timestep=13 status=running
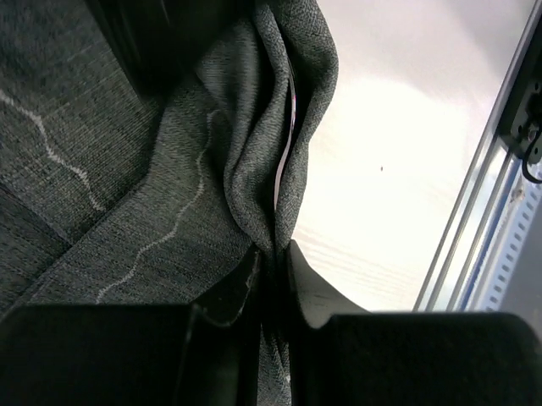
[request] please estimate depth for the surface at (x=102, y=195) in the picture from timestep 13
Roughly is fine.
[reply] 5 inches
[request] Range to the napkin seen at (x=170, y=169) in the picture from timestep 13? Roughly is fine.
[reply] 6 inches
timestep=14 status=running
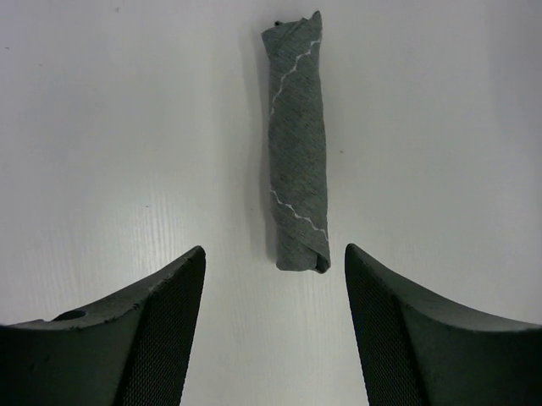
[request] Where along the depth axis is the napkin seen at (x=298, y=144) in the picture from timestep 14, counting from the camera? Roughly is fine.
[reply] 12 inches
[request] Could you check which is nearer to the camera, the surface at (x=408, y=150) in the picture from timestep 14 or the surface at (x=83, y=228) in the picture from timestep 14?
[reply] The surface at (x=83, y=228) in the picture from timestep 14
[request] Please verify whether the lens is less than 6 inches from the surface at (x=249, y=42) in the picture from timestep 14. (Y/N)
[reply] N
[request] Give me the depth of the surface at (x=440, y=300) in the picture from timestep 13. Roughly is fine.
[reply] 11 inches
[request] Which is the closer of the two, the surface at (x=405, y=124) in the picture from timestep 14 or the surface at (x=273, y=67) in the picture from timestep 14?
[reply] The surface at (x=273, y=67) in the picture from timestep 14
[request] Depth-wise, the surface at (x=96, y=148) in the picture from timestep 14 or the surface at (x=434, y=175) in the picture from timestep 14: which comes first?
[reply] The surface at (x=96, y=148) in the picture from timestep 14
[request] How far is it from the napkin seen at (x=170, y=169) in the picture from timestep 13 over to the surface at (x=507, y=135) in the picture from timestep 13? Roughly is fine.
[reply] 11 inches
